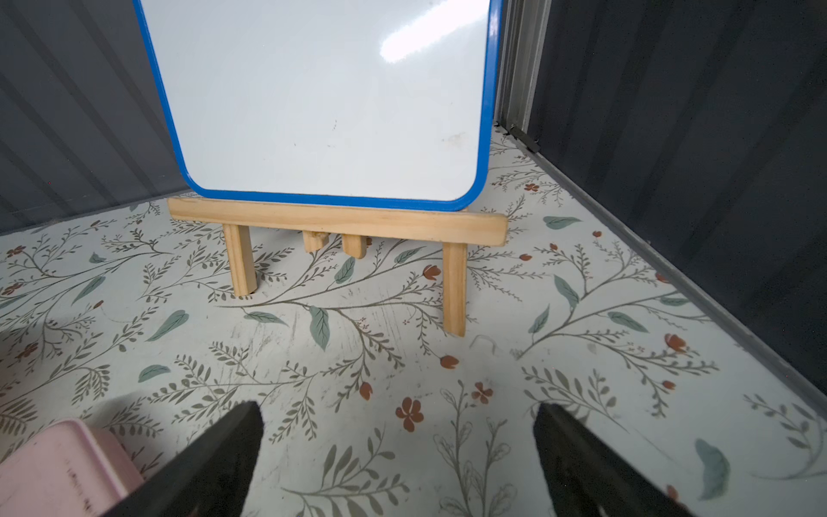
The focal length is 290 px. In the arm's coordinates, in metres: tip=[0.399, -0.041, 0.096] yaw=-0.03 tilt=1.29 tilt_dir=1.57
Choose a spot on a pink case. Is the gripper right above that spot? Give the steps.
Pink case: pixel (70, 472)
Spot straight below the gripper: (418, 482)
Gap right in the picture ≈ -0.206 m
Gap up in the picture ≈ 0.005 m
Picture right, in the arm's axes = (cos(yaw), sin(yaw)) = (cos(-0.03), sin(-0.03)) = (1.000, -0.030)
Picture up, in the arm's axes = (-sin(yaw), cos(yaw)) = (0.030, 1.000)
Move = gap right · picture right + gap up · picture up = -0.206 · (1.000, -0.030) + 0.005 · (0.030, 1.000) = (-0.206, 0.011) m
Target = tip + move = (0.399, -0.041) + (-0.206, 0.011) = (0.193, -0.030) m
Distance to move = √((-0.206)² + 0.011²) = 0.206 m
Lined up (within 0.02 m)? 0.206 ≥ 0.02, so no
